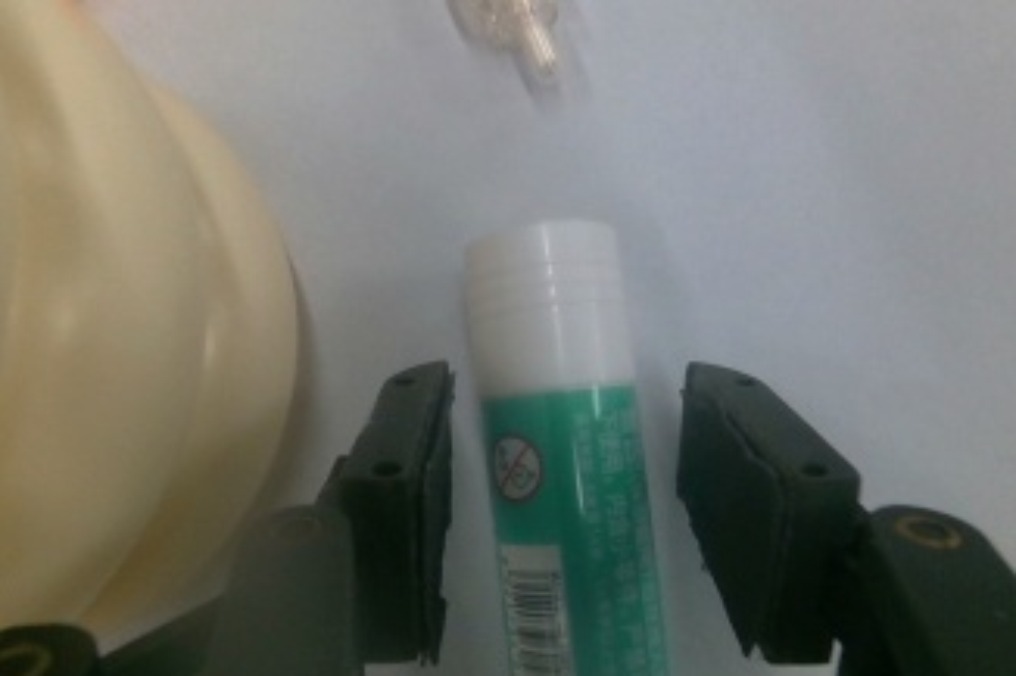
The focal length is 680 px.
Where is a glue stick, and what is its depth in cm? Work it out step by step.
Pixel: (550, 353)
Endpoints: (492, 498), (644, 480)
Apparent span = √((644 - 492)² + (498 - 480)²) = 153 px
Real span ≈ 2.3 cm
Distance = focal length × real span / apparent span = 680 × 2.3 / 153 = 10.2 cm
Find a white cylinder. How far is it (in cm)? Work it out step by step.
Pixel: (546, 313)
Endpoints: (536, 226), (555, 387)
Apparent span = √((555 - 536)² + (387 - 226)²) = 162 px
Real span ≈ 2.4 cm
Distance = focal length × real span / apparent span = 680 × 2.4 / 162 = 10.1 cm
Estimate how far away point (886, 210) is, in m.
0.122
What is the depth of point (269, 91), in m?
0.130
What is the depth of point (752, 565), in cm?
7.6
